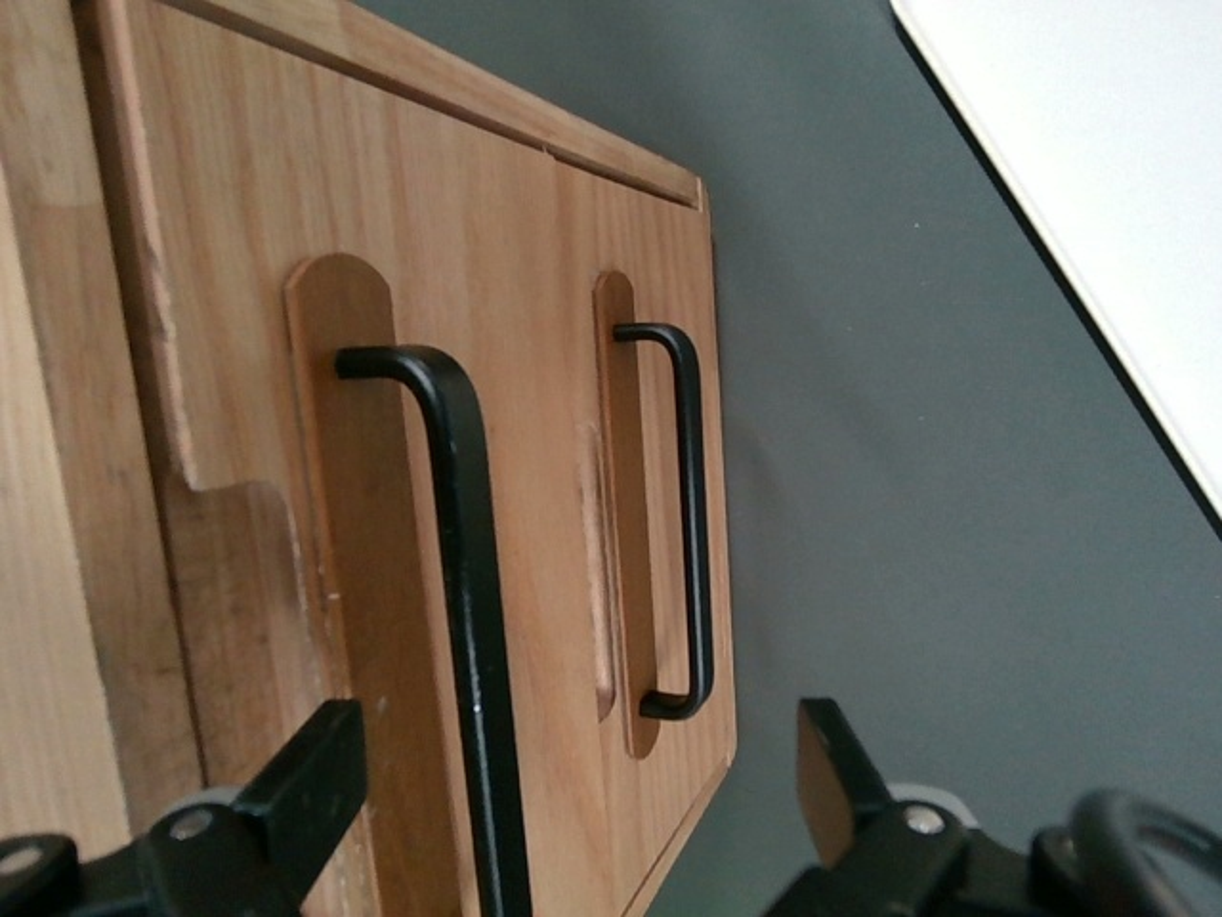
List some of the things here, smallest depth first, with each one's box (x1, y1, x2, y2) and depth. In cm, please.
wooden cabinet: [4, 0, 735, 915]; 15.6 cm
white board: [892, 0, 1222, 514]; 31.8 cm

